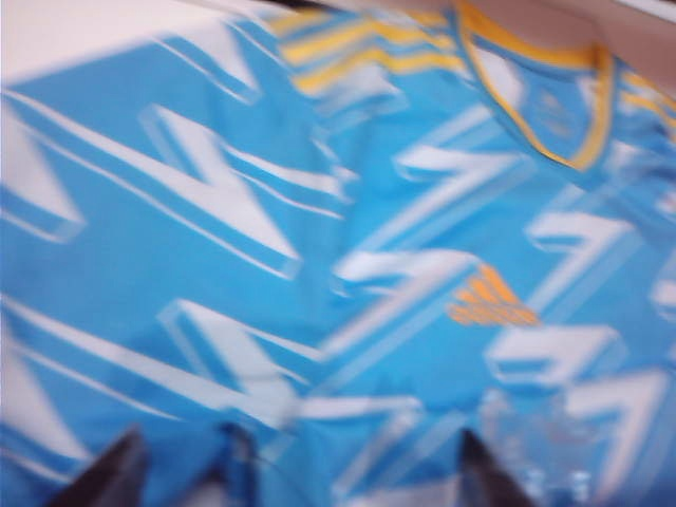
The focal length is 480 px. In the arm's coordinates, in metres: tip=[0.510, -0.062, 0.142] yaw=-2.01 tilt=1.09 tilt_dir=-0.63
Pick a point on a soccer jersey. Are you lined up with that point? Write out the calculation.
Soccer jersey: at (351, 238)
Going straight down, the gripper lands at: (223, 491)
Offset right in the picture: about 0.045 m
Offset up in the picture: about 0.120 m
Picture right, in the arm's axes = (cos(yaw), sin(yaw)) = (cos(-2.01), sin(-2.01)) = (-0.425, -0.905)
Picture up, in the arm's axes = (-sin(yaw), cos(yaw)) = (0.905, -0.425)
Move = offset right * picture right + offset up * picture up = 0.045 * (-0.425, -0.905) + 0.120 * (0.905, -0.425) = (0.089, -0.092) m
Goal = tip + move = (0.510, -0.062) + (0.089, -0.092) = (0.599, -0.154) m
Distance to move = sqrt(0.089^2 + (-0.092)^2) = 0.128 m
Lined up (within 0.02 m)? 0.128 >= 0.02, so no
